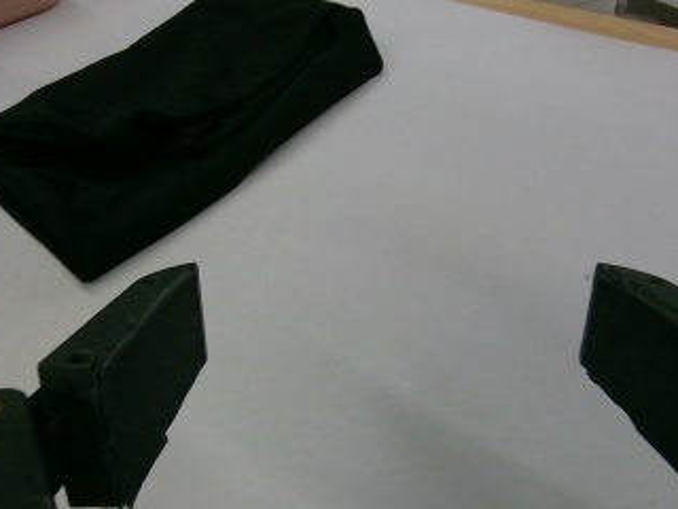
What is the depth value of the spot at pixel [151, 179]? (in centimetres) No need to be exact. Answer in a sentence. The depth at the spot at pixel [151, 179] is 21cm.
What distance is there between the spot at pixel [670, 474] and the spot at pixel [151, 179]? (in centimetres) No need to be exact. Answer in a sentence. The segment joining the spot at pixel [670, 474] and the spot at pixel [151, 179] has a length of 22cm.
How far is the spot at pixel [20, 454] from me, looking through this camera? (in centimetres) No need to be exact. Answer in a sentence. The distance from the camera to the spot at pixel [20, 454] comes out to 5cm.
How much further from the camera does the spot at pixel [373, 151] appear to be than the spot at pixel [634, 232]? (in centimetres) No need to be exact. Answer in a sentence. The difference in camera distance, the spot at pixel [373, 151] minus the spot at pixel [634, 232], is 4cm.
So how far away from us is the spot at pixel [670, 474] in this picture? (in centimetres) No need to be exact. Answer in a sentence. The estimated depth of the spot at pixel [670, 474] from the camera is 13cm.
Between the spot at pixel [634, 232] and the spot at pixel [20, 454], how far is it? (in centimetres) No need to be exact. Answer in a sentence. The segment joining the spot at pixel [20, 454] and the spot at pixel [634, 232] has a length of 22cm.
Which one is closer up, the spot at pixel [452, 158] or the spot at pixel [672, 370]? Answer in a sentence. Looking at the spot at pixel [452, 158] and the spot at pixel [672, 370], the camera sits closer to the spot at pixel [672, 370].
